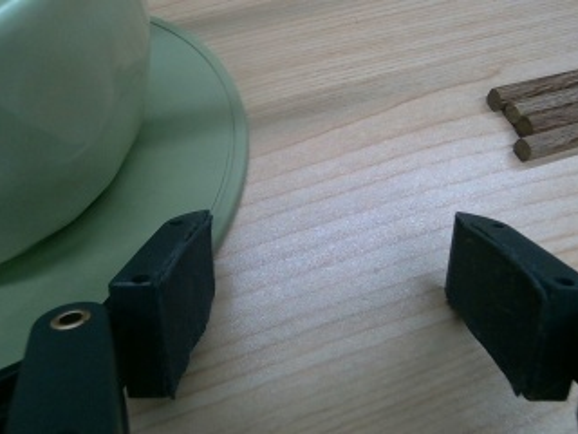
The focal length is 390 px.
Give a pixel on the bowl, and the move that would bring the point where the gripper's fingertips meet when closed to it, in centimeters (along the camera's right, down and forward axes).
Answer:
(18,136), offset (-5.3, -2.0, -5.2)

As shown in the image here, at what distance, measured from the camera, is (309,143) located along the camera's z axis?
0.430ft

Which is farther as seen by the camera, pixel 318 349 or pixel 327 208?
pixel 327 208

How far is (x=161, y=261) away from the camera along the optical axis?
0.230 ft

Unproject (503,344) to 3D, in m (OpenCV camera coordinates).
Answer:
(0.040, 0.024, 0.072)

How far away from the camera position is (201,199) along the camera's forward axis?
116 millimetres

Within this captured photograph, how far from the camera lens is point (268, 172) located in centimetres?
12.5

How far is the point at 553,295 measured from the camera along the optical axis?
0.061 m

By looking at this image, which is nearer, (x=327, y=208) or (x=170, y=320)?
(x=170, y=320)

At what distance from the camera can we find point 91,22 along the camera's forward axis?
0.063 m

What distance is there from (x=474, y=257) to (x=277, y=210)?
0.188ft

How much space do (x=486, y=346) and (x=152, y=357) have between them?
0.063 m

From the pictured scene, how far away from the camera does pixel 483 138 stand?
13.2 cm

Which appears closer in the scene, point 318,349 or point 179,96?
point 318,349

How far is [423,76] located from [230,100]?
0.073m

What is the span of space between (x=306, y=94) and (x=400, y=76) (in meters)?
0.037

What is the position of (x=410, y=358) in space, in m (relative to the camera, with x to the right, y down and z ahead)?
(0.030, 0.035, 0.096)

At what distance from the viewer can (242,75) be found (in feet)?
0.486
